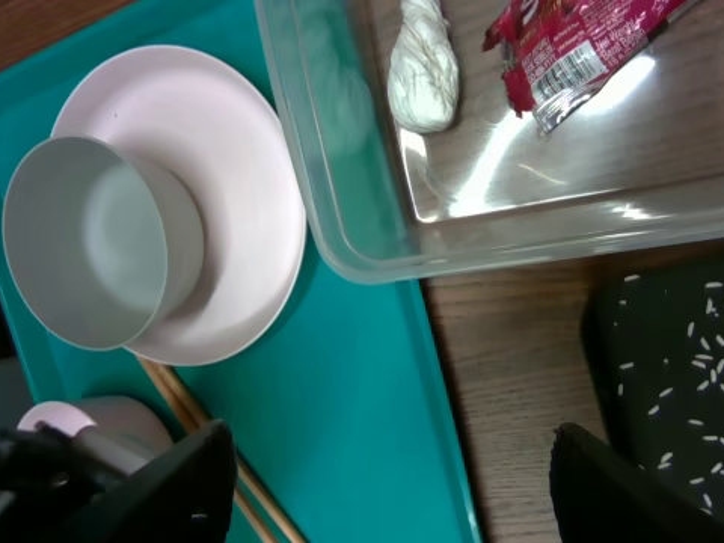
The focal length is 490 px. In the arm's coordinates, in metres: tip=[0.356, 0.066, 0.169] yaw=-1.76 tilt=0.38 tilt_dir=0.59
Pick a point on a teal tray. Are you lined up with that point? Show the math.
Teal tray: at (329, 398)
Spot straight below the gripper: (480, 283)
Offset right in the picture ≈ -0.087 m
Offset up in the picture ≈ -0.076 m
Picture right, in the arm's axes = (cos(yaw), sin(yaw)) = (cos(-1.76), sin(-1.76)) = (-0.188, -0.982)
Picture up, in the arm's axes = (-sin(yaw), cos(yaw)) = (0.982, -0.188)
Move = offset right · picture right + offset up · picture up = -0.087 · (-0.188, -0.982) + (-0.076) · (0.982, -0.188) = (-0.058, 0.100) m
Goal = tip + move = (0.356, 0.066) + (-0.058, 0.100) = (0.298, 0.166) m
Distance to move = √((-0.058)² + 0.100²) = 0.116 m
Lined up (within 0.02 m)? 0.116 ≥ 0.02, so no
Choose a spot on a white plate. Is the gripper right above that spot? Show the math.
White plate: at (162, 103)
Spot straight below the gripper: (480, 283)
Offset right in the picture ≈ -0.195 m
Offset up in the picture ≈ 0.101 m
Picture right, in the arm's axes = (cos(yaw), sin(yaw)) = (cos(-1.76), sin(-1.76)) = (-0.188, -0.982)
Picture up, in the arm's axes = (-sin(yaw), cos(yaw)) = (0.982, -0.188)
Move = offset right · picture right + offset up · picture up = -0.195 · (-0.188, -0.982) + 0.101 · (0.982, -0.188) = (0.136, 0.173) m
Goal = tip + move = (0.356, 0.066) + (0.136, 0.173) = (0.492, 0.239) m
Distance to move = √(0.136² + 0.173²) = 0.220 m
Lined up (within 0.02 m)? 0.220 ≥ 0.02, so no
